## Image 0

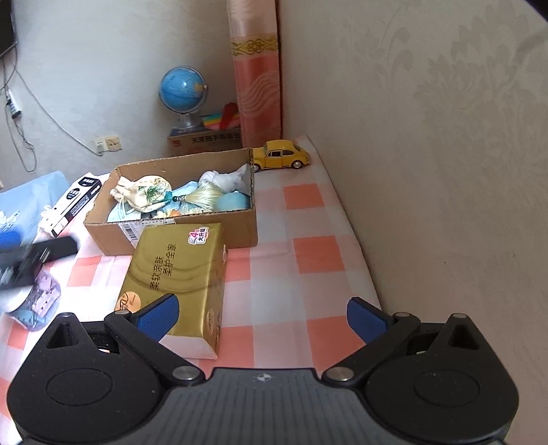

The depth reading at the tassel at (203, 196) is 337 mm.
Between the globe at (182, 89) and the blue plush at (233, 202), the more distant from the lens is the globe.
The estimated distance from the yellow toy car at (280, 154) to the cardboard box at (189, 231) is 239 mm.
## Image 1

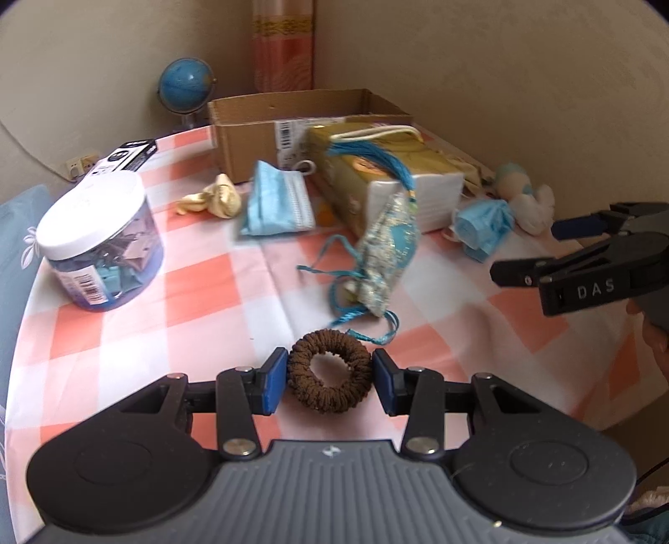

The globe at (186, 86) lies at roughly 828 mm from the camera.
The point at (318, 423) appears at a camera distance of 149 mm.
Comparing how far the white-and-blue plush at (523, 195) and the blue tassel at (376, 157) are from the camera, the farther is the white-and-blue plush.
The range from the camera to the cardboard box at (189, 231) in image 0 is 267 mm.
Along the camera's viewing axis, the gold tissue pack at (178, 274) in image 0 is 228 mm out.
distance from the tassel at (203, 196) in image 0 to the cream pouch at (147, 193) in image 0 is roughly 77 mm
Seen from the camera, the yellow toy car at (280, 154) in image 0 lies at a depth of 443 mm.
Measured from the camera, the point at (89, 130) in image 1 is 877 mm away.
